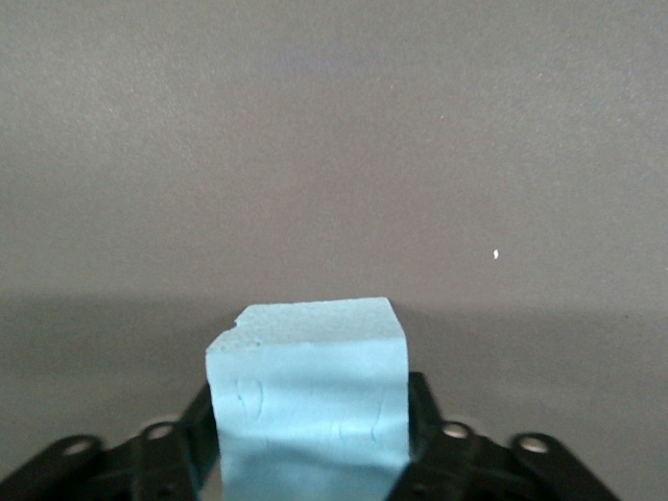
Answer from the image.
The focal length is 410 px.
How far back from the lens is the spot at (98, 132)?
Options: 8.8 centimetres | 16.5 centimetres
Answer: 16.5 centimetres
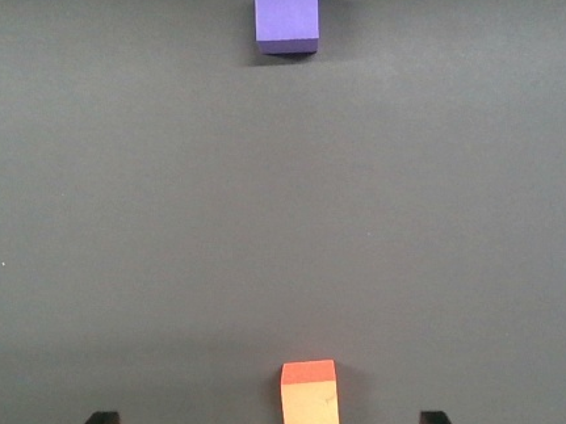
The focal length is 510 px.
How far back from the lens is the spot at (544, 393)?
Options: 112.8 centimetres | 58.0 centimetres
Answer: 58.0 centimetres
